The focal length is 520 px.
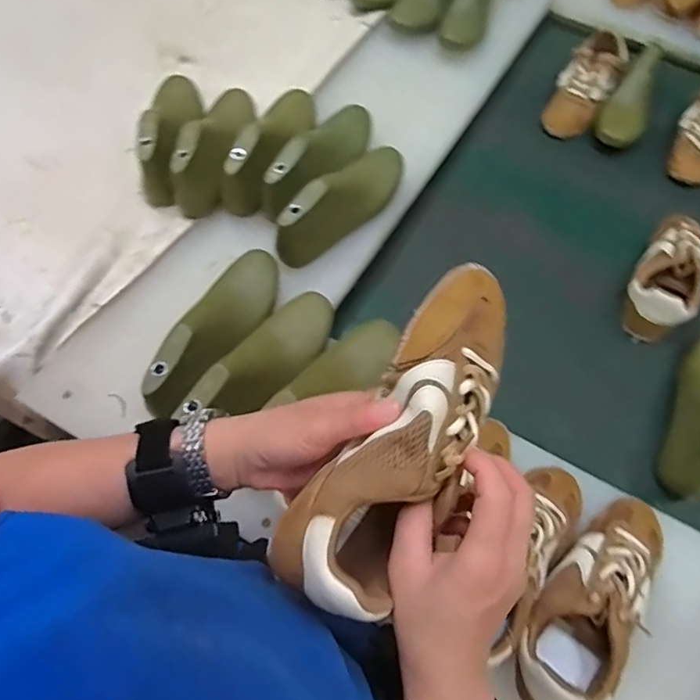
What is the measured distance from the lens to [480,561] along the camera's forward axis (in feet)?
0.853

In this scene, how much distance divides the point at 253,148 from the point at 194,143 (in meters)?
0.073

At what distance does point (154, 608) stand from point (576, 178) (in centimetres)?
85.7

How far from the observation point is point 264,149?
67.4cm

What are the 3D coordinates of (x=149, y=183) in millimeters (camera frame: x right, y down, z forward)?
(-262, -218, 697)

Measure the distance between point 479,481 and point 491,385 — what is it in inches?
2.93

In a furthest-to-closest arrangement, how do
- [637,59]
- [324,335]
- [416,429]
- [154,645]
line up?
[637,59] > [324,335] > [416,429] > [154,645]

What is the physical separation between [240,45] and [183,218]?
1.225ft

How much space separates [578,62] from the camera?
0.871 metres

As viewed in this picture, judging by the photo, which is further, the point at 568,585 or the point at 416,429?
the point at 568,585

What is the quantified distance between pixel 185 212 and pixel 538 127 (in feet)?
1.977

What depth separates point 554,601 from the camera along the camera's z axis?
46.1cm

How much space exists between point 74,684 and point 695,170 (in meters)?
0.987

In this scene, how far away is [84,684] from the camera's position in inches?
6.88

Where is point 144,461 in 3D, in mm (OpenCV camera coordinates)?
(-126, 69, 325)

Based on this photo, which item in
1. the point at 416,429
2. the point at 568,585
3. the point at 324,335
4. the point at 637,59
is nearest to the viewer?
the point at 416,429

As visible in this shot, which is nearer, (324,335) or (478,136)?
(324,335)

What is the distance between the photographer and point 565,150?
86.3 centimetres

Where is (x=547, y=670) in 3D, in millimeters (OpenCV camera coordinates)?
(161, 260, 417)

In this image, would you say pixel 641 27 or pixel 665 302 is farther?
pixel 641 27

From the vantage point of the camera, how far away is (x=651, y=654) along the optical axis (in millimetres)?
546

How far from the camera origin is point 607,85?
866 mm

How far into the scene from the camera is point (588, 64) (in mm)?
867
